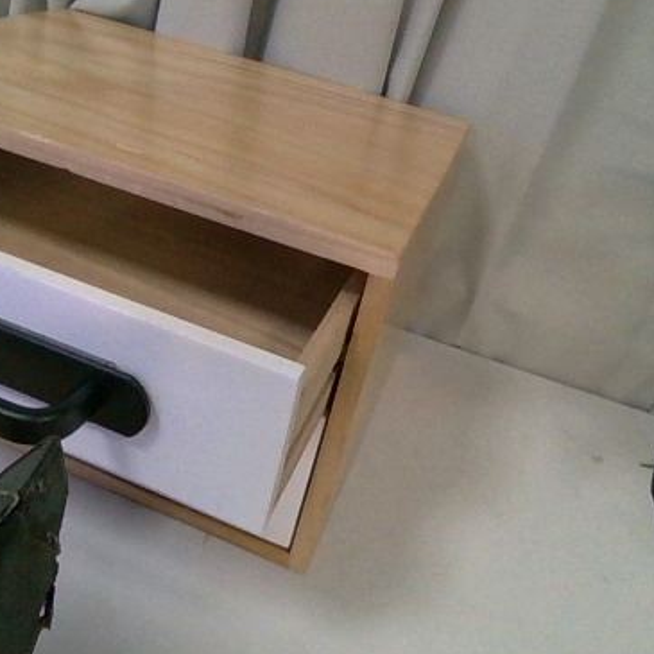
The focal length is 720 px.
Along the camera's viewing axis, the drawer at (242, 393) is ten inches out.
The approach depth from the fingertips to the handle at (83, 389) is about five inches.
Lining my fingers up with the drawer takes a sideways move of one inch to the left.
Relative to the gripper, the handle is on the left.
